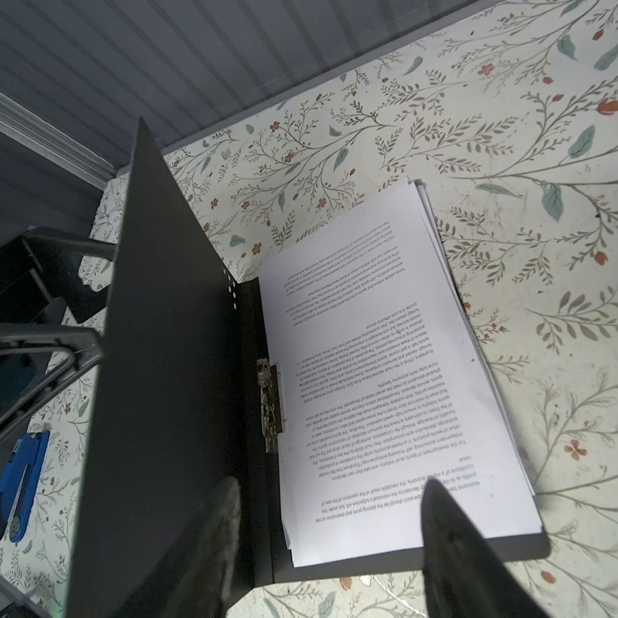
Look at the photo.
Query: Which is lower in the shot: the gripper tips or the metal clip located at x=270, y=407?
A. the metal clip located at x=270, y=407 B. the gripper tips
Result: B
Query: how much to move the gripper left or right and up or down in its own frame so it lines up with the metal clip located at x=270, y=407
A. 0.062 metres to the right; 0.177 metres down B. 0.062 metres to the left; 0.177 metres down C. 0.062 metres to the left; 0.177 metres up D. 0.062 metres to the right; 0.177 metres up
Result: B
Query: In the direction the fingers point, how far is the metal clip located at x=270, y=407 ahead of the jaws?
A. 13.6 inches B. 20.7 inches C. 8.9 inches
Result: C
